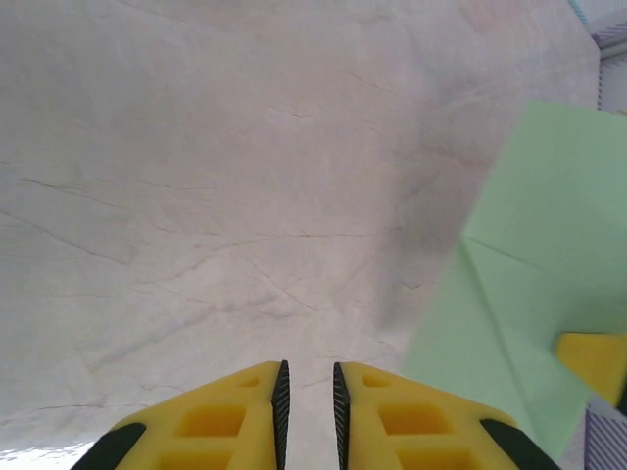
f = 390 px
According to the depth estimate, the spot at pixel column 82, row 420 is 18 cm from the camera.
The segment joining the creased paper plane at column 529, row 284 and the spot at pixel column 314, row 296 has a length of 13 cm.
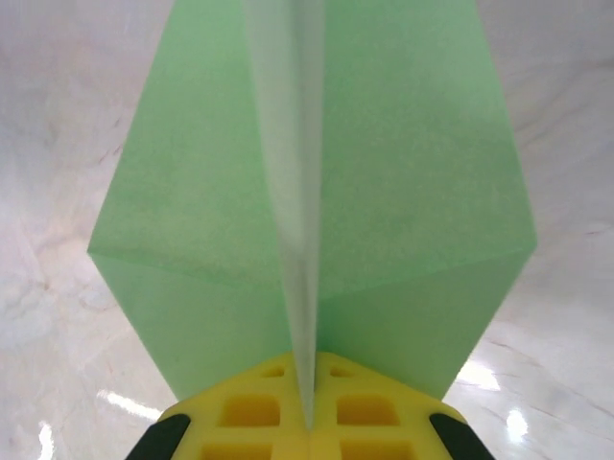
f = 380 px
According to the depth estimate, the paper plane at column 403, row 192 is 9 cm from the camera.
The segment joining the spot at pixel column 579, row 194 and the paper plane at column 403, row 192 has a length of 7 cm.
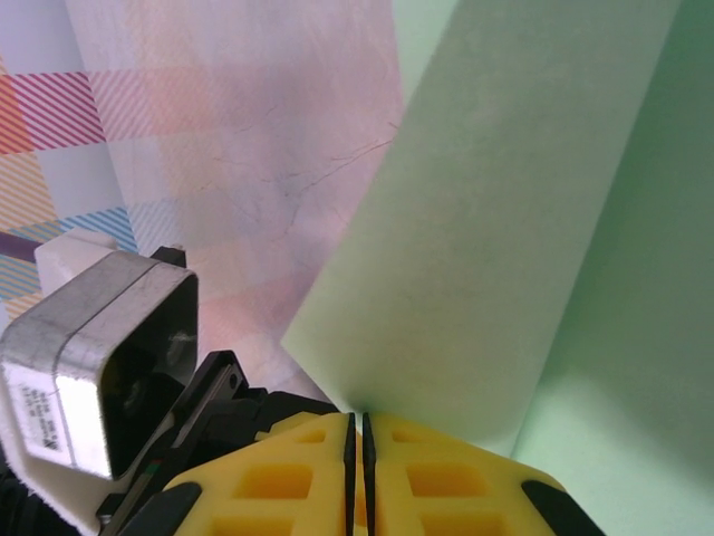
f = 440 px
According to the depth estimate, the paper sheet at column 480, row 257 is 8 cm from the camera.
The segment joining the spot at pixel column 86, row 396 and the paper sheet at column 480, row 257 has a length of 8 cm.
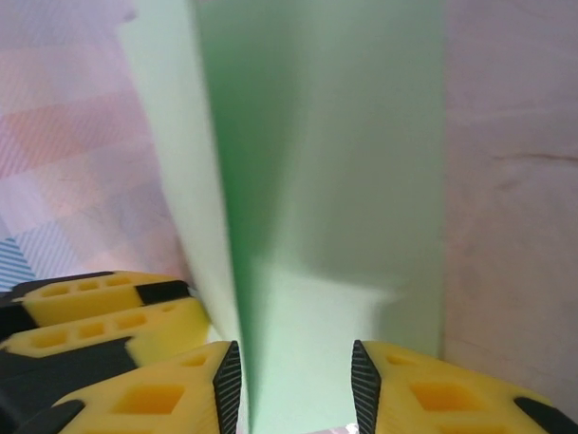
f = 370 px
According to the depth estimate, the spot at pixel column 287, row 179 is 9 cm from the camera.
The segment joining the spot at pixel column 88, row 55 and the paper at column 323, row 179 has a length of 11 cm.
